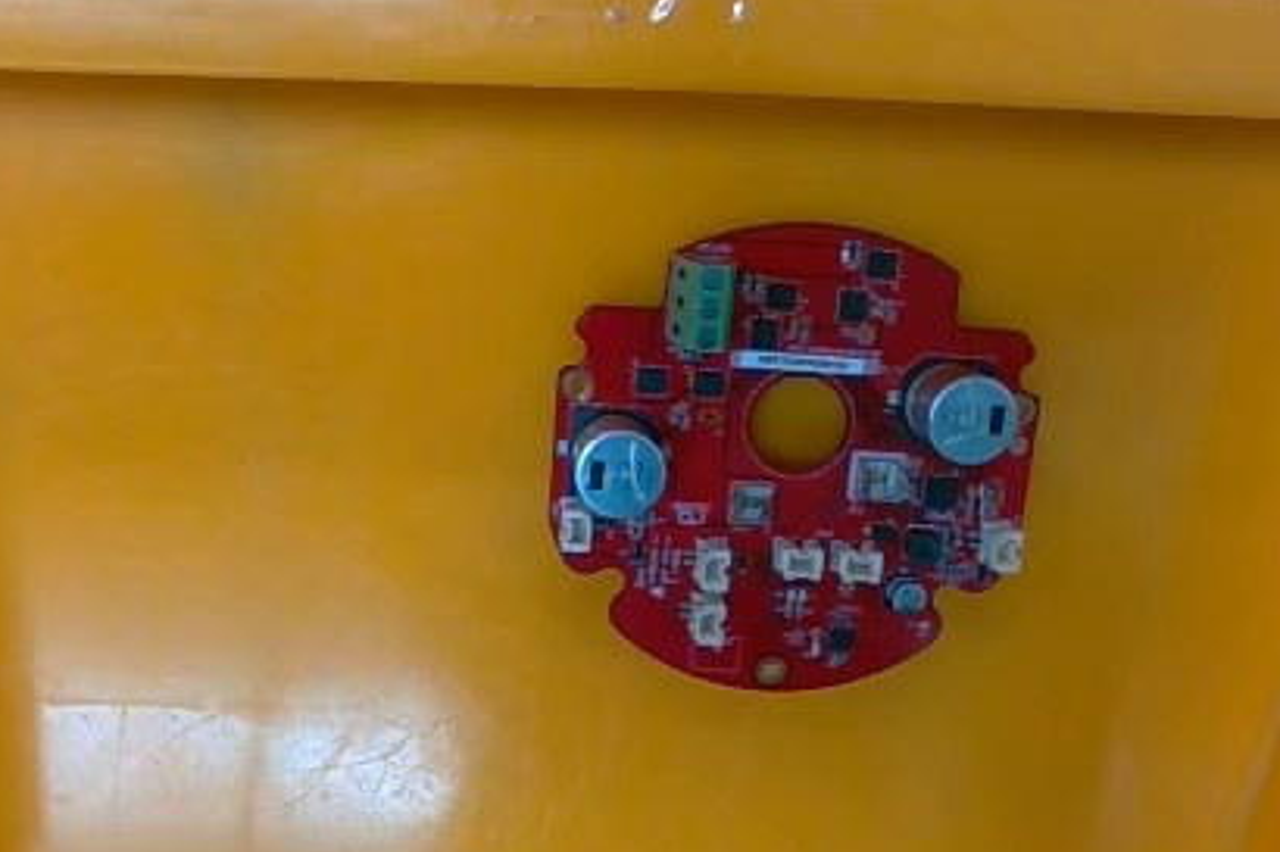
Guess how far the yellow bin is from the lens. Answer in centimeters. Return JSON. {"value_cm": 15.0}
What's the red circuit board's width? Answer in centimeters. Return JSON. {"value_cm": 9.1}
